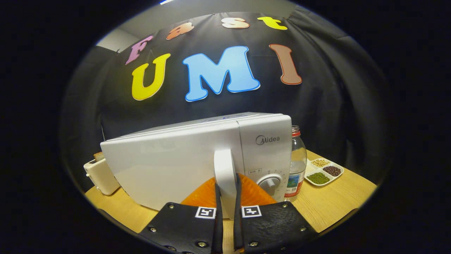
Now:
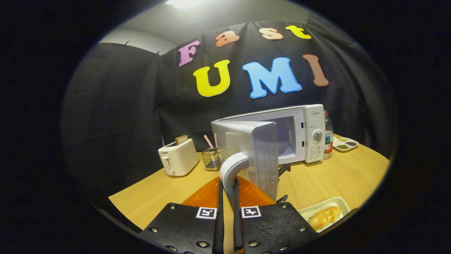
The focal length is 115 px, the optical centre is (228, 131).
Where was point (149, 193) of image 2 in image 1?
out of view
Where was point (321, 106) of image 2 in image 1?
[288, 116]
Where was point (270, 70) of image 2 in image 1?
[216, 63]
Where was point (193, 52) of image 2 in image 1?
[142, 48]
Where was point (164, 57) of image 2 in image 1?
[119, 55]
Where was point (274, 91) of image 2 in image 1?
[218, 91]
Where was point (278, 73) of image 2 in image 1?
[228, 66]
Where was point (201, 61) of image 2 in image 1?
[145, 57]
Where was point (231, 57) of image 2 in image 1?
[175, 50]
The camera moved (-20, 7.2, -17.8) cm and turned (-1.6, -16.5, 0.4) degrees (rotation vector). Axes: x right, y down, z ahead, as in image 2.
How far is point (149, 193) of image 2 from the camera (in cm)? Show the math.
In image 1: out of view, so can't triangulate
Depth ≈ 31.9 cm
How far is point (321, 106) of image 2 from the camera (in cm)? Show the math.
In image 1: (288, 116)
Lens distortion: too large to triangulate
Depth ≈ 28.2 cm
